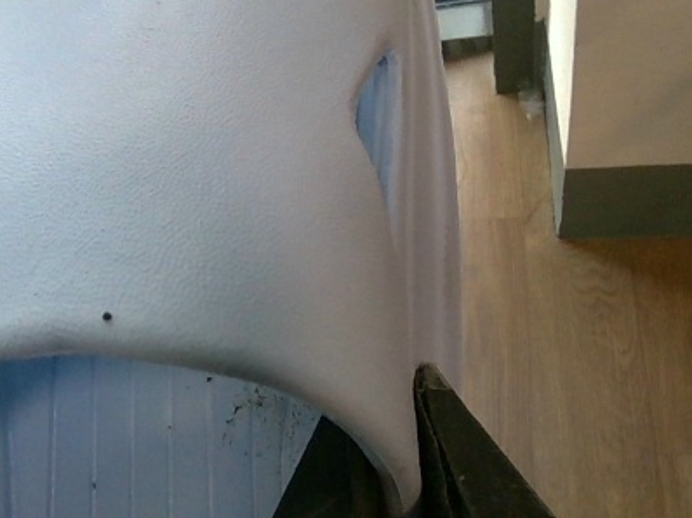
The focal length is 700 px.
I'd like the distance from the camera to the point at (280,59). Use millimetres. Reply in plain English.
Looking through the camera, the point at (280,59) is about 85 mm away.
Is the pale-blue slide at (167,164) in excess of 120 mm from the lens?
No
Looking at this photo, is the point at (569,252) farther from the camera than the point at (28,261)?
Yes
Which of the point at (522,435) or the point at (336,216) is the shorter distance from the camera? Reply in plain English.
Between the point at (336,216) and the point at (522,435), the nearer to the camera turns out to be the point at (336,216).
